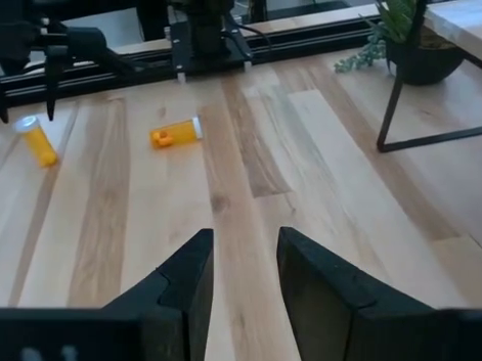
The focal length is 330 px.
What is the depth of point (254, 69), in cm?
53.8
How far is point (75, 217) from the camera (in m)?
0.352
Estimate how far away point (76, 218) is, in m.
0.351
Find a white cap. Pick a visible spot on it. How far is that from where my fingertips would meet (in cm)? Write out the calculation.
Where the fingertips would meet: at (246, 242), depth ≈ 10.9 cm
White cap: at (28, 123), depth ≈ 38.0 cm
Ahead = object depth − fingertip depth = 38.0 − 10.9 = 27.1 cm
Right of the fingertips ≈ -22.7 cm
Down from the fingertips ≈ -9.1 cm
Total distance = √(ahead² + right² + down²) = √(27.1² + (-22.7)² + (-9.1)²) = 36.5 cm
